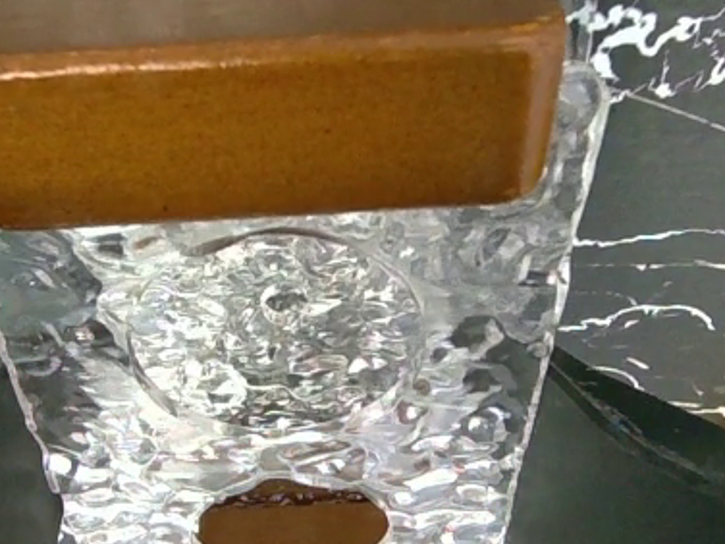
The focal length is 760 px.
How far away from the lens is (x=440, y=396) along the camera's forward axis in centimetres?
10.7

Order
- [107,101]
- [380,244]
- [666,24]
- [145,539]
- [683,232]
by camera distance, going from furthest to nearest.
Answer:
[683,232], [666,24], [145,539], [380,244], [107,101]

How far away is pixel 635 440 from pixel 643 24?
98 mm

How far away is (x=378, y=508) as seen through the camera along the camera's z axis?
0.406ft

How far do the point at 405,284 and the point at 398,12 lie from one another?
3.7 cm

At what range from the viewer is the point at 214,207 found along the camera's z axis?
72 millimetres

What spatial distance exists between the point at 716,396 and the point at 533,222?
0.535 ft

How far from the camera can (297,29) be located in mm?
65

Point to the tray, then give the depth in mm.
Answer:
(272, 321), 96 mm

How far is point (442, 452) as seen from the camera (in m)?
0.10

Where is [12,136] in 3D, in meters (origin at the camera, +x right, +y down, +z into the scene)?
(-0.031, -0.012, 0.065)

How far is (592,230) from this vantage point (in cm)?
18.6

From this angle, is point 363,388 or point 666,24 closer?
point 363,388

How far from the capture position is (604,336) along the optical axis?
0.21m

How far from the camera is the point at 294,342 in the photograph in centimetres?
9.8

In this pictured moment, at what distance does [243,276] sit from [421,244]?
22mm

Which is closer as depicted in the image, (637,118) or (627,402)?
(627,402)

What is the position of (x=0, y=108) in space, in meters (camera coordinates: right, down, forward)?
(-0.032, -0.014, 0.063)
